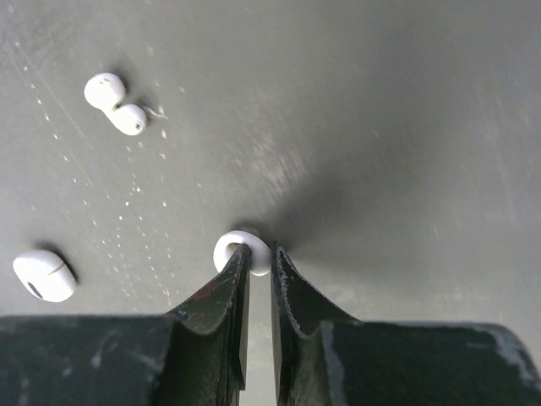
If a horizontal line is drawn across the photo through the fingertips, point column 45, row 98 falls above it.
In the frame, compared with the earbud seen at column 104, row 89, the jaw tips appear lower.
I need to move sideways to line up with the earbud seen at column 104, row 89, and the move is 2.6 inches left.
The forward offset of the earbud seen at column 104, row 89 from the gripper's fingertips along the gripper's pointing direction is 1.7 inches.
